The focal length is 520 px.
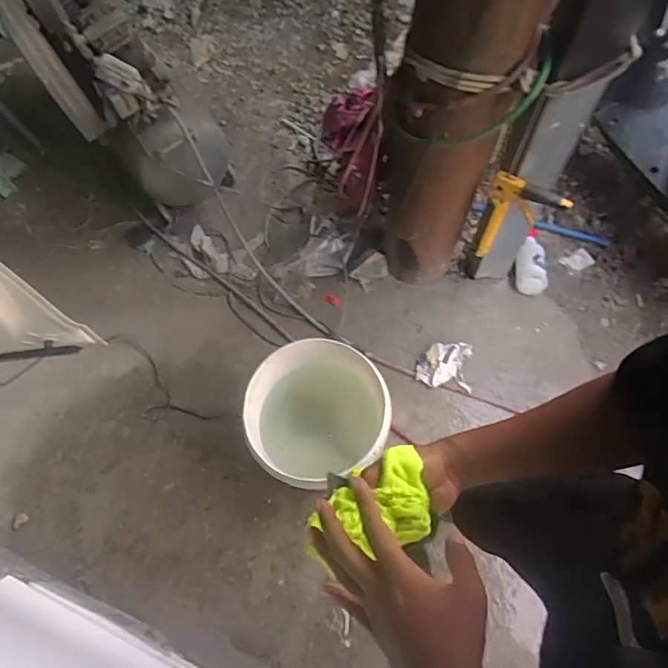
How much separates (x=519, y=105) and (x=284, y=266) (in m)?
0.91

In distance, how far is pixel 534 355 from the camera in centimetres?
153.1

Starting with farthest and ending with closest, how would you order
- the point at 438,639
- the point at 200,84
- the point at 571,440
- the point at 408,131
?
the point at 200,84, the point at 408,131, the point at 571,440, the point at 438,639

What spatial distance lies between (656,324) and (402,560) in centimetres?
153.6

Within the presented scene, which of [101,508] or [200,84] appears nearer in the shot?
[101,508]

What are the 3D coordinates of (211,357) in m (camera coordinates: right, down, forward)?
(-0.365, 0.070, 1.545)

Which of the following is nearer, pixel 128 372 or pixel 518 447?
pixel 518 447

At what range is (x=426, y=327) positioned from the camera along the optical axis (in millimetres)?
1556

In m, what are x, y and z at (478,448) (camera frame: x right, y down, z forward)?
(0.153, 0.122, 0.548)

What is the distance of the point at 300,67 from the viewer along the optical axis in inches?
83.69

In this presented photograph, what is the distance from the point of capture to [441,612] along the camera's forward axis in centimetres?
36.8

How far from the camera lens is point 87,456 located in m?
1.46

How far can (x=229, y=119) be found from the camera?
203.5cm

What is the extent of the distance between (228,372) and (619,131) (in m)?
1.43

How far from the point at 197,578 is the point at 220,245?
1022 millimetres

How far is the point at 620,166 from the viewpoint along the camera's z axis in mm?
1878

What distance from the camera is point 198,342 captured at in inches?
61.94

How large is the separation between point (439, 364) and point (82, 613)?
102.7 centimetres

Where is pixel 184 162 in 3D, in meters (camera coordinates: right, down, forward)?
(-0.425, -0.488, 1.468)

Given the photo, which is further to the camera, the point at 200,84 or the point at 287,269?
the point at 200,84

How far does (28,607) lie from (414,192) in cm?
114.9

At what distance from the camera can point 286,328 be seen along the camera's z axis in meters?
1.57

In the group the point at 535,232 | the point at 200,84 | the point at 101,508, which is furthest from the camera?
the point at 200,84
